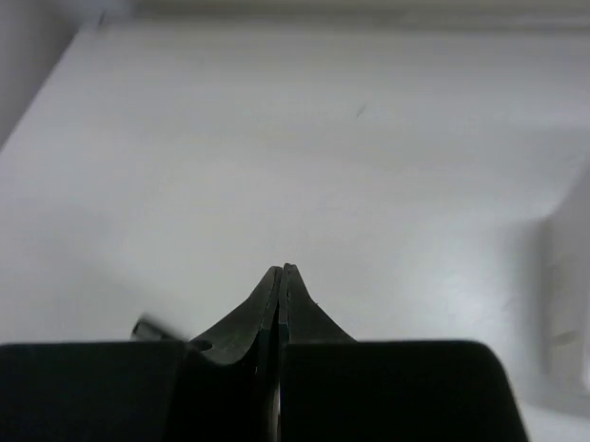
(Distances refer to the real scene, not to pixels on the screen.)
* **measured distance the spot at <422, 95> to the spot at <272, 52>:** 0.212 metres
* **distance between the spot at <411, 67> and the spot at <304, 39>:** 0.153 metres
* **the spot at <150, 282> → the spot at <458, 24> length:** 0.458 metres
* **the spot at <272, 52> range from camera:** 0.502 metres
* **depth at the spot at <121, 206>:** 0.467 metres
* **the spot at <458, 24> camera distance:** 0.435 metres
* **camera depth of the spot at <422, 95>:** 0.408 metres
